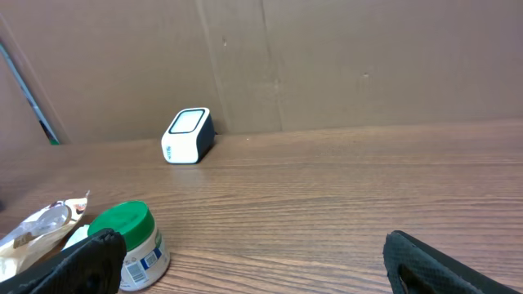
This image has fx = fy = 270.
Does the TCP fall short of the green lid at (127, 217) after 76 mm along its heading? Yes
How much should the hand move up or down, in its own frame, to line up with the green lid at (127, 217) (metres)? 0.126 m down
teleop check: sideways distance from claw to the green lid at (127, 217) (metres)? 0.149 m left
